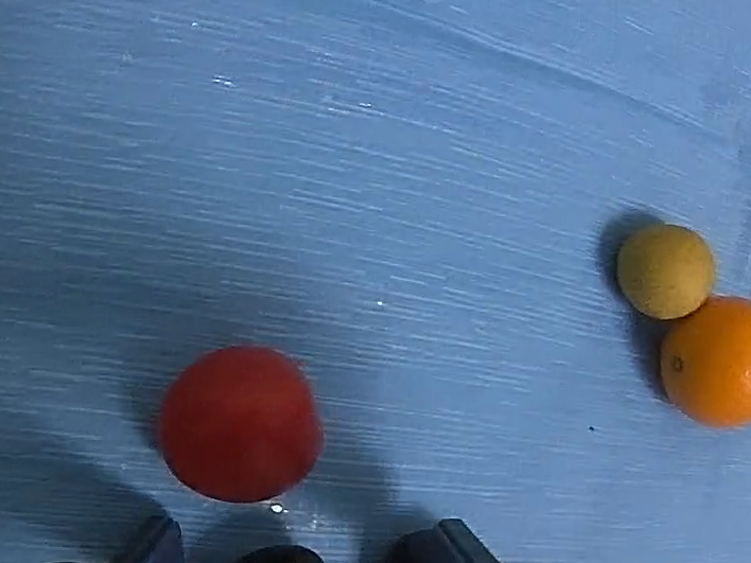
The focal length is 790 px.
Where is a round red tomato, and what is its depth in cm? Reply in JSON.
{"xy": [239, 424], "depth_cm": 14.7}
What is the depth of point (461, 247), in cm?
18.6
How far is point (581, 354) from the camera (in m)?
0.200
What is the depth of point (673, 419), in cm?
21.4
